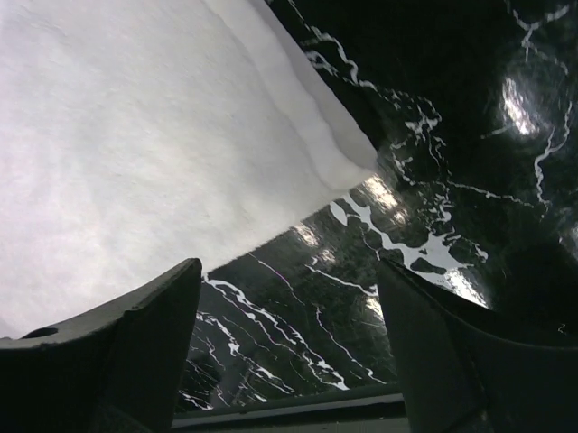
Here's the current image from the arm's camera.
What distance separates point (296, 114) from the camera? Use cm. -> 15.6 centimetres.
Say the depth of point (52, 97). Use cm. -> 19.3 centimetres.
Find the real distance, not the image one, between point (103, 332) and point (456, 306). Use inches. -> 3.4 inches.
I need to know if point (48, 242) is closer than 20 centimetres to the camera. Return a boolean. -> False
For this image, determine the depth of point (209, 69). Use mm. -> 154 millimetres.
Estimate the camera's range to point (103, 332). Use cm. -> 7.4 centimetres.
